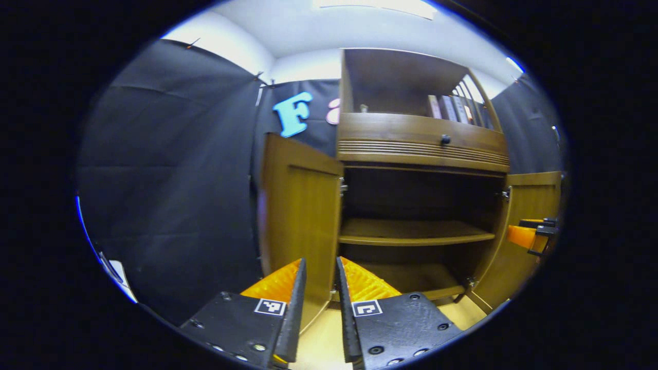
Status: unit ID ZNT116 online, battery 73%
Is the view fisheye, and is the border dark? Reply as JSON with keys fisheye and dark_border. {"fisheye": true, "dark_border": true}
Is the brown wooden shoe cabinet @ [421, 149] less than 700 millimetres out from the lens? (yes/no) Yes
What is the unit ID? It is ZNT116
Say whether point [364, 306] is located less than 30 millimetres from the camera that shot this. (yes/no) No
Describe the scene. A brown wooden cabinet stands with its lower doors open, showing empty-looking shelves, while some books sit in the upper section. Black fabric covers the walls, with a blue letter F hung on it. Black gripper jaws with orange inner parts reach in from the bottom.
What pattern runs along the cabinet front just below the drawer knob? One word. Grooves
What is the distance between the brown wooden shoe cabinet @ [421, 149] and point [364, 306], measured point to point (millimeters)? Around 382 millimetres
